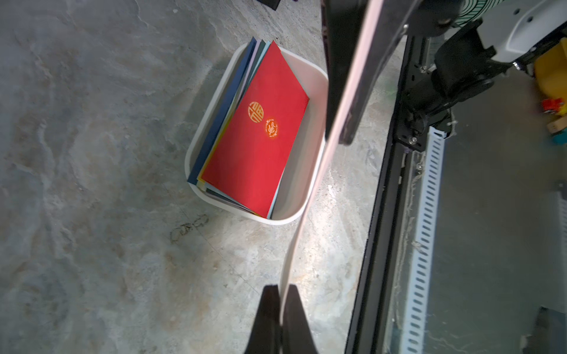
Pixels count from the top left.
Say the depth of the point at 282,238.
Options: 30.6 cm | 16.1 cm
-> 30.6 cm
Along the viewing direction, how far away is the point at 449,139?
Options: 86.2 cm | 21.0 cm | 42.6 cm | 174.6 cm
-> 42.6 cm
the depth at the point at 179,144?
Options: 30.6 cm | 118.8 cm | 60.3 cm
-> 30.6 cm
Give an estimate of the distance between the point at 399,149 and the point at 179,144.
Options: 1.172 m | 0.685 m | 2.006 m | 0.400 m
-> 0.400 m
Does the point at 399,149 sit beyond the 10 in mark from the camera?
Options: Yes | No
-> Yes
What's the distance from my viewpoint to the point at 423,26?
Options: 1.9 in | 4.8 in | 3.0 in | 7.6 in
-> 4.8 in
